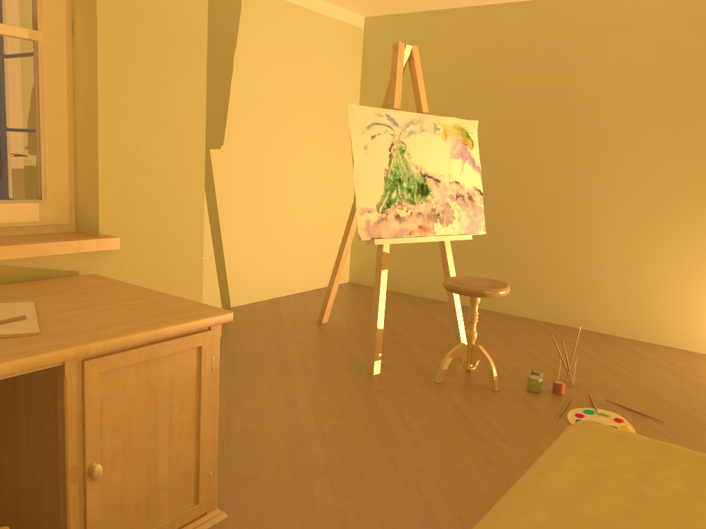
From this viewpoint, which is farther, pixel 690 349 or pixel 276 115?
pixel 276 115

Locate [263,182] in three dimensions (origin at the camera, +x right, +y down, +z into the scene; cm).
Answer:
(-69, -63, 469)

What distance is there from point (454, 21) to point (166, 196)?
11.4 feet

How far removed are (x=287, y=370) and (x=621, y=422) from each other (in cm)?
169

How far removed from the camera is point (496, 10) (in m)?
4.72

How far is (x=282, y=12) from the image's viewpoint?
4.59 m

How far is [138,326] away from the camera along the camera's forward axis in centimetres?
149

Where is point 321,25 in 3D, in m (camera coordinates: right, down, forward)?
(-0.25, -1.95, 4.97)

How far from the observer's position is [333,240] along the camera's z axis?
5.53 m

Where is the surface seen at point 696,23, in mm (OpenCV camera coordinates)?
(2225, -1563, 3966)

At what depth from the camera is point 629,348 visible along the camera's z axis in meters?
4.14

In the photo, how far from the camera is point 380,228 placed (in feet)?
10.8

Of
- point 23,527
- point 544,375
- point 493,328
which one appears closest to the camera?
point 23,527

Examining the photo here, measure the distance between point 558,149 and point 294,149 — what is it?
2041 mm

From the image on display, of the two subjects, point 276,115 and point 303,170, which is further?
point 303,170

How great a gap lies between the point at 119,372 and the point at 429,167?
8.20 ft

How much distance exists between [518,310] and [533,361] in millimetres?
1174

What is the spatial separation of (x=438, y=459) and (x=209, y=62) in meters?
3.02

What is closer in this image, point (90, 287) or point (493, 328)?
point (90, 287)

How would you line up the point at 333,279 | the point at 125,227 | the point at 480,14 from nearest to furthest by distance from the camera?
the point at 125,227
the point at 333,279
the point at 480,14

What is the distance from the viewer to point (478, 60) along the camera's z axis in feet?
15.9

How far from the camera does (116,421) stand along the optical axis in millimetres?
1452

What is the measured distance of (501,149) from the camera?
4808 mm
